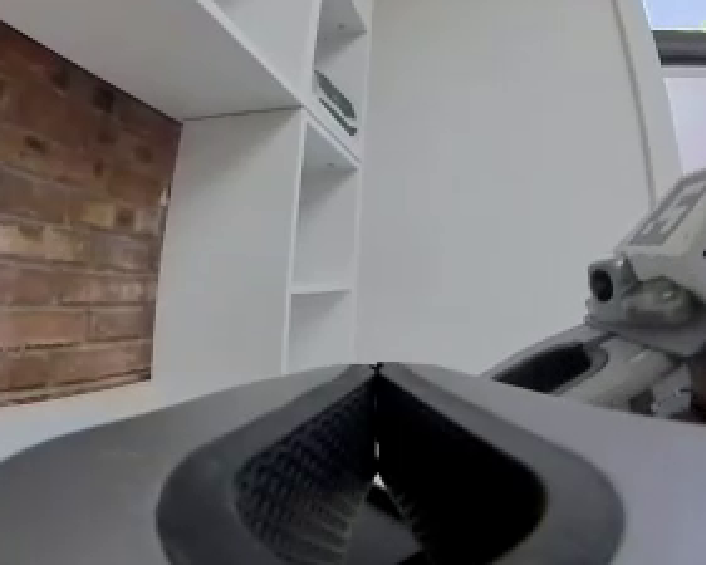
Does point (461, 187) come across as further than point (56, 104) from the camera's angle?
Yes

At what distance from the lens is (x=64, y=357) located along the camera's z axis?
52.4 centimetres

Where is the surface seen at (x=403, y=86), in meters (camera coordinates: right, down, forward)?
(0.160, -0.618, 1.085)

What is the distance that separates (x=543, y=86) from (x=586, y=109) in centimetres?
14.8

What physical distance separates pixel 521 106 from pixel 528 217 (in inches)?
13.40

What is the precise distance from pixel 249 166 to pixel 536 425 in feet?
1.761

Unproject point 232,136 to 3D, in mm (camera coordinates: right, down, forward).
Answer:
(-191, -218, 544)

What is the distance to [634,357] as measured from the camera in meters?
0.139

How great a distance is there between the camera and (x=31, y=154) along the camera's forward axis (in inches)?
16.58

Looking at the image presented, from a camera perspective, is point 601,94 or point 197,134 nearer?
point 197,134

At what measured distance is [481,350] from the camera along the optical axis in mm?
1038

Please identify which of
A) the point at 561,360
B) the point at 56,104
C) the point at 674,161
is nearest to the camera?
the point at 561,360

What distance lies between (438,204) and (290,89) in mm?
690

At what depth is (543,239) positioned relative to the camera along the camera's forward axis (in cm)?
97.7

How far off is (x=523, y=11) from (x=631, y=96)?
0.458 meters

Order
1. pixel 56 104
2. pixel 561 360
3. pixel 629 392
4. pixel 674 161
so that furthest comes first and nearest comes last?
pixel 674 161 > pixel 56 104 > pixel 561 360 > pixel 629 392

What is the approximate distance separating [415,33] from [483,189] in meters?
0.594

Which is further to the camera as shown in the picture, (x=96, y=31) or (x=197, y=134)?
(x=197, y=134)

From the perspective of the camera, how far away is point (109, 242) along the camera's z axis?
0.581 meters

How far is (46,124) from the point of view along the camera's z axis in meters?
0.430

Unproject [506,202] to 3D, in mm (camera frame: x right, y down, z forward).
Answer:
(433, -212, 1004)

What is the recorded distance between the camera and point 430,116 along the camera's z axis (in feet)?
3.482

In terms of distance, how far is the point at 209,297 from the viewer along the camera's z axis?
1.820 ft
